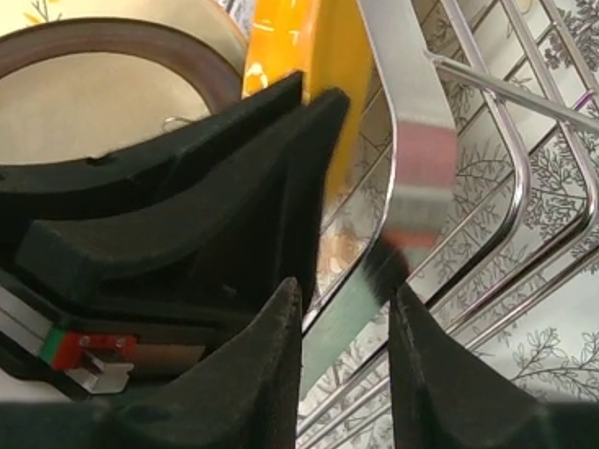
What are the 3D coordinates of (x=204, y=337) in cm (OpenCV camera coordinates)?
(-2.4, 2.8, 16.5)

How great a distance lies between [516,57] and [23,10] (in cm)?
32.1

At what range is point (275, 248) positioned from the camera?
193mm

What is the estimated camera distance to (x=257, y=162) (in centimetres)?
18.3

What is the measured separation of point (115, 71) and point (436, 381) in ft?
1.07

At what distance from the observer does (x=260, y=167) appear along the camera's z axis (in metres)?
0.18

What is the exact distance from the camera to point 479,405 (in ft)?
0.25

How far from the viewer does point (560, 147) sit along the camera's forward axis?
22.2cm

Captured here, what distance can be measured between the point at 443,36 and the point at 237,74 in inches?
5.94

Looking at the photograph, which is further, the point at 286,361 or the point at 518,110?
the point at 518,110

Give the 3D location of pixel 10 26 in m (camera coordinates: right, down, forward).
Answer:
(-0.187, -0.128, 0.428)

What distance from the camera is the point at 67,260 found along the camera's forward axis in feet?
0.43

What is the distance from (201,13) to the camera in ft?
1.24

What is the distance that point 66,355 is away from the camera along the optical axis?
0.429 ft

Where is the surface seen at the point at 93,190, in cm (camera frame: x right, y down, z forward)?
(-5.2, -0.9, 16.9)

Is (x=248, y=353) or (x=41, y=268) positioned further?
(x=41, y=268)

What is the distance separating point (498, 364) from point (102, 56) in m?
0.26

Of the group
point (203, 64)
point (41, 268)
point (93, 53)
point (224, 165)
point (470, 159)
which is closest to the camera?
point (41, 268)

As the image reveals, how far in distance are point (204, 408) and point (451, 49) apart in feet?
0.77

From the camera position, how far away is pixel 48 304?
0.13m

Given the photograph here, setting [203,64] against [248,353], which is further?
[203,64]

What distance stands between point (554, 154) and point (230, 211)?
0.13 m

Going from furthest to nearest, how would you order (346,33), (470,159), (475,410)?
(470,159), (346,33), (475,410)
